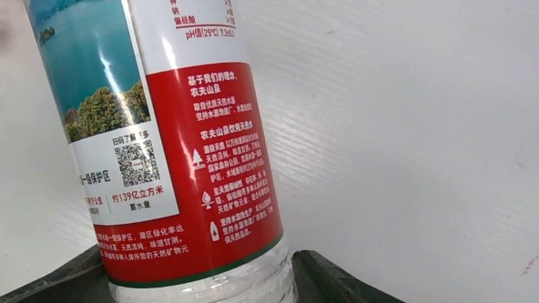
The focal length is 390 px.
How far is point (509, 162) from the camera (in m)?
0.26
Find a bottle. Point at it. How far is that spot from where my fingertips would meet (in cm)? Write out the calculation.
Where the fingertips would meet: pixel (205, 254), depth ~ 14.9 cm
Bottle: pixel (143, 51), depth ~ 9.4 cm
Ahead = object depth - fingertip depth = 9.4 - 14.9 = -5.5 cm
Right of the fingertips ~ -1.4 cm
Down from the fingertips ~ -5.5 cm
Total distance = sqrt(ahead**2 + right**2 + down**2) = sqrt((-5.5)**2 + (-1.4)**2 + (-5.5)**2) = 7.9 cm
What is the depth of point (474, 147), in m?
0.26
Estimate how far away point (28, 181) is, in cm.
32.7
